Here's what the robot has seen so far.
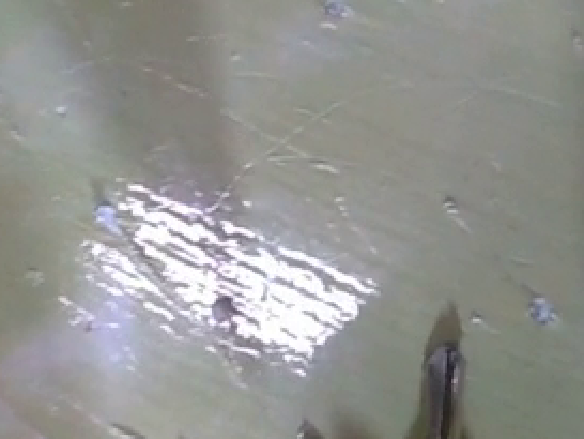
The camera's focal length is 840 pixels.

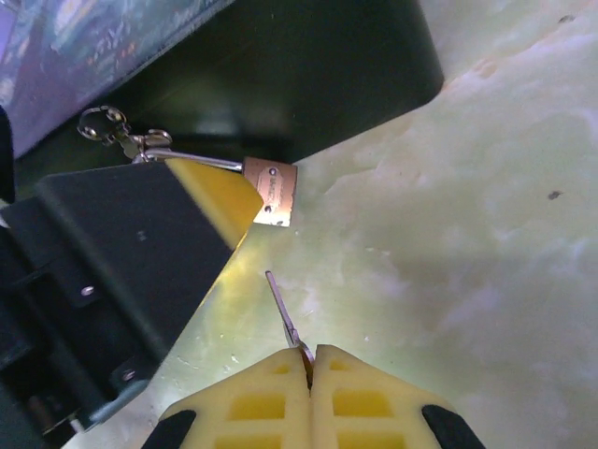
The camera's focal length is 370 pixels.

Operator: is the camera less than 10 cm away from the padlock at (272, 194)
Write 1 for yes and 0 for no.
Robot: 0
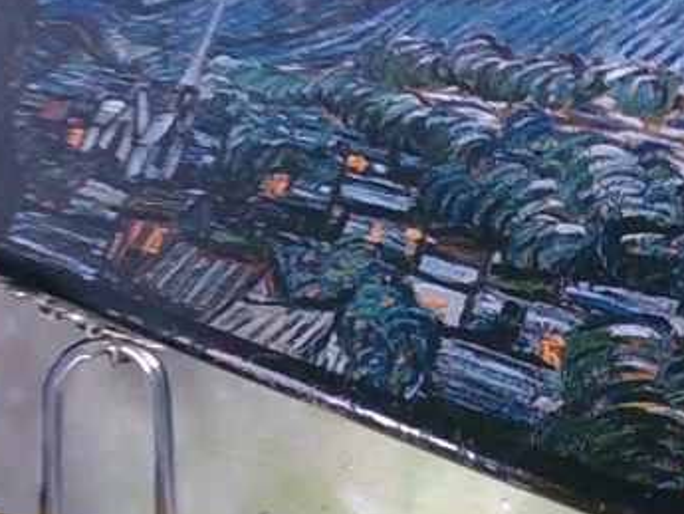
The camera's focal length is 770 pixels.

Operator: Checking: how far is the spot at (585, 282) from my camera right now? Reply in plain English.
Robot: 9.2 cm.
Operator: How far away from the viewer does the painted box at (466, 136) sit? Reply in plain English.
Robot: Roughly 10.7 cm.
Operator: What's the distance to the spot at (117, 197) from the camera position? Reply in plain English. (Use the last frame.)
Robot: Around 13.7 cm.
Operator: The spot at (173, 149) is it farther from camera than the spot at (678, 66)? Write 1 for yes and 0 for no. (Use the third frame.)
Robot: 1
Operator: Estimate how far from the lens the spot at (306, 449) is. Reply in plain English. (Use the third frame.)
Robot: That's 20.0 cm.
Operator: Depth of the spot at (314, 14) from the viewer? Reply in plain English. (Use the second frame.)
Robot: It's roughly 11.0 cm from the lens.
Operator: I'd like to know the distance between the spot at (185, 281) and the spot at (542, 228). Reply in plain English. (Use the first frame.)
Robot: It's about 4.4 cm.
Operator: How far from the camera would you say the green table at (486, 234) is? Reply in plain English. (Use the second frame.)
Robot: 12.8 cm from the camera.
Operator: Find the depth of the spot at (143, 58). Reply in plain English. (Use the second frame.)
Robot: I'd estimate 12.3 cm.
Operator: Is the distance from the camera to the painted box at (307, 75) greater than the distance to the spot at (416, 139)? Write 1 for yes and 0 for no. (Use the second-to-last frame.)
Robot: 0
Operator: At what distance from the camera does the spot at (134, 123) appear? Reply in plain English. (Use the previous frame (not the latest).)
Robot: The spot at (134, 123) sits about 14.4 cm away.
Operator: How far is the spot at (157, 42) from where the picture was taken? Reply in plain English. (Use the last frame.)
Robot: I'd estimate 14.6 cm.
